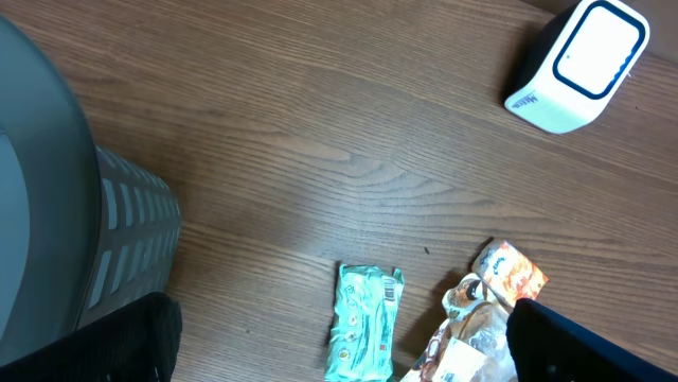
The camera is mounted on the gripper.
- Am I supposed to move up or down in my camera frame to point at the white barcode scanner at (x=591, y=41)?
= up
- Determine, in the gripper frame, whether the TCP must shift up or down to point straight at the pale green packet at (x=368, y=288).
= down
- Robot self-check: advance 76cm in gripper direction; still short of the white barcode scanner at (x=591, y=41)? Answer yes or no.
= No
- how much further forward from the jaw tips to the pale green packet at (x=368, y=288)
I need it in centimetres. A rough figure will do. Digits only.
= 22
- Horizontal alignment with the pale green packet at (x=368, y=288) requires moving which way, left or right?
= right
